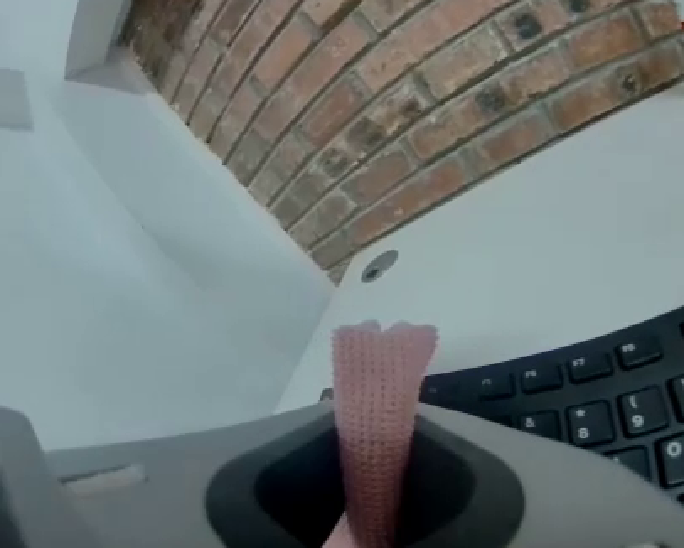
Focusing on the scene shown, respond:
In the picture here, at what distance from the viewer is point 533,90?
22.1 centimetres

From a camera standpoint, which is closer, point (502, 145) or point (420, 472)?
point (420, 472)

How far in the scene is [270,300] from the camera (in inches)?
18.19

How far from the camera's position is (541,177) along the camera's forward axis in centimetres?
22.2

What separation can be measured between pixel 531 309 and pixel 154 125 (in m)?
0.63

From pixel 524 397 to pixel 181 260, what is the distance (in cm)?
45.4

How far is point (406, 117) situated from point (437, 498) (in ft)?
1.25

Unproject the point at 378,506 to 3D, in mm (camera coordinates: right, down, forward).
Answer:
(11, 88, 76)

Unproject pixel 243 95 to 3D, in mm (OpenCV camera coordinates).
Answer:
(-169, -292, 366)

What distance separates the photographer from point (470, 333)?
16.5cm

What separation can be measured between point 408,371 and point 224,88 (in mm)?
505

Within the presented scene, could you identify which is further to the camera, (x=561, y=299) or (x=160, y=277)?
(x=160, y=277)

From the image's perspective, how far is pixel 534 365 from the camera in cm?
8.6

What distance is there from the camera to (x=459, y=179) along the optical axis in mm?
332

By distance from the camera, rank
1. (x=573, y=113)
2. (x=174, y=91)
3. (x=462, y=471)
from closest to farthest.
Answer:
(x=462, y=471) → (x=573, y=113) → (x=174, y=91)

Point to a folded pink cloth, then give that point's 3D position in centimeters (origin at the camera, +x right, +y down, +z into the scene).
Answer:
[379, 402], at (1.1, 3.9, 7.2)

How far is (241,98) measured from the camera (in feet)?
1.21

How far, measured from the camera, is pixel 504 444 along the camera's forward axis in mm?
60
